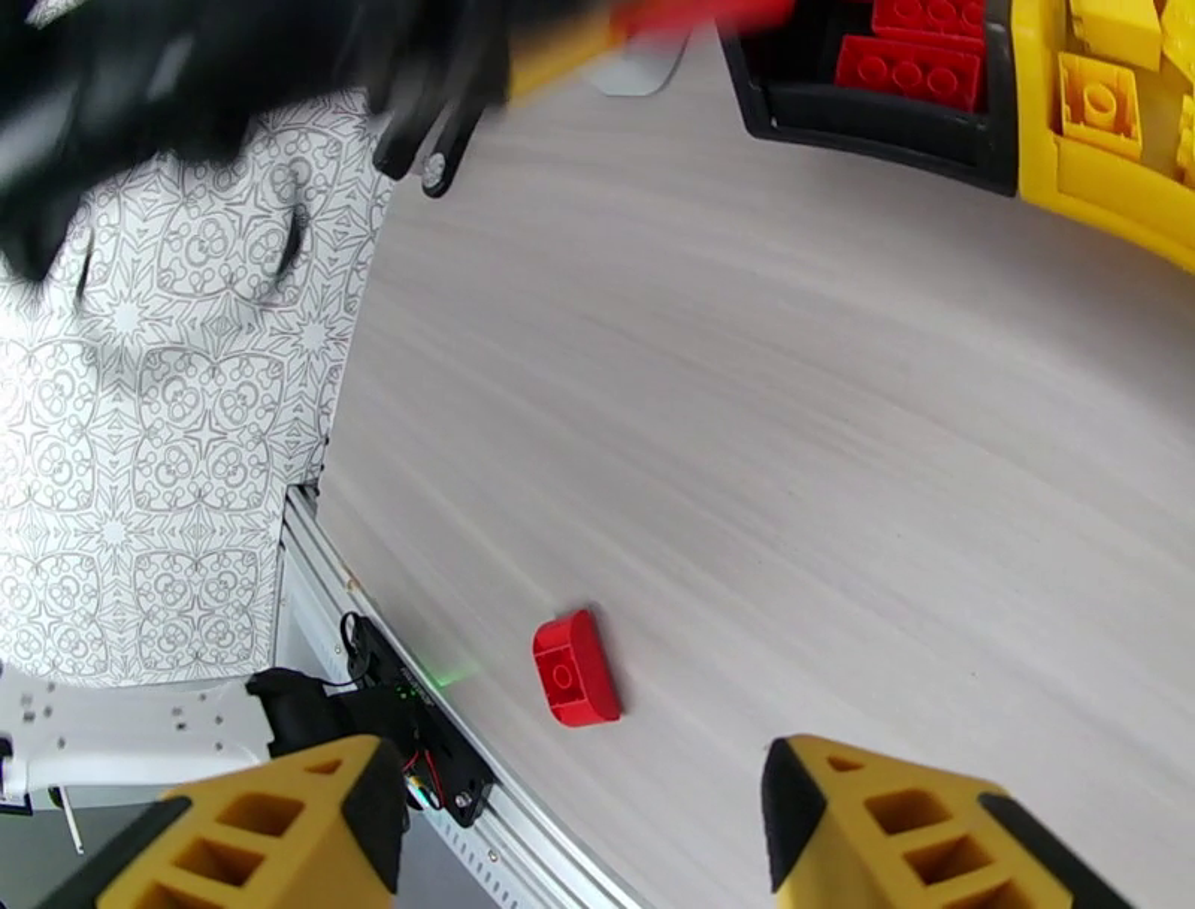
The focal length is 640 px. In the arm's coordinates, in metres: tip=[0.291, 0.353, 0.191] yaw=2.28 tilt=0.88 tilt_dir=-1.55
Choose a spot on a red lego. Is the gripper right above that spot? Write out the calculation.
Red lego: at (569, 658)
Going straight down, the gripper lands at: (913, 594)
Error right in the picture ≈ -0.172 m
Error up in the picture ≈ -0.046 m
Picture right, in the arm's axes = (cos(yaw), sin(yaw)) = (cos(2.28), sin(2.28)) = (-0.651, 0.759)
Picture up, in the arm's axes = (-sin(yaw), cos(yaw)) = (-0.759, -0.651)
Move = error right × picture right + error up × picture up = -0.172 × (-0.651, 0.759) + (-0.046) × (-0.759, -0.651) = (0.147, -0.101) m
Target = tip + move = (0.291, 0.353) + (0.147, -0.101) = (0.438, 0.252) m
Distance to move = √(0.147² + (-0.101)²) = 0.178 m
Lined up (within 0.02 m)? 0.178 ≥ 0.02, so no
